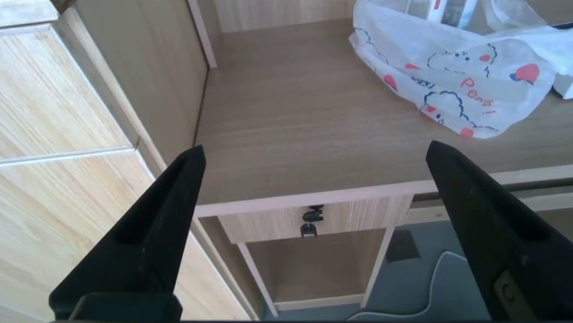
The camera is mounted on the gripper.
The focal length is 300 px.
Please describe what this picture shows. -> Two black gripper fingers are seen in front of a wooden desk that holds a white plastic bag with red and blue printing and has a small drawer with a key in its lock.
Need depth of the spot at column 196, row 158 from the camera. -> Depth: 5.0 inches.
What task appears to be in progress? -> Possibly approaching the desk drawer to open it
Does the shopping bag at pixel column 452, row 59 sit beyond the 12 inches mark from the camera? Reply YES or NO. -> YES
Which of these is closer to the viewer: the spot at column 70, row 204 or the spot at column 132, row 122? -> I'd say the spot at column 132, row 122.
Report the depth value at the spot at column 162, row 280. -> About 3.5 inches.
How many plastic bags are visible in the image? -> One plastic bag
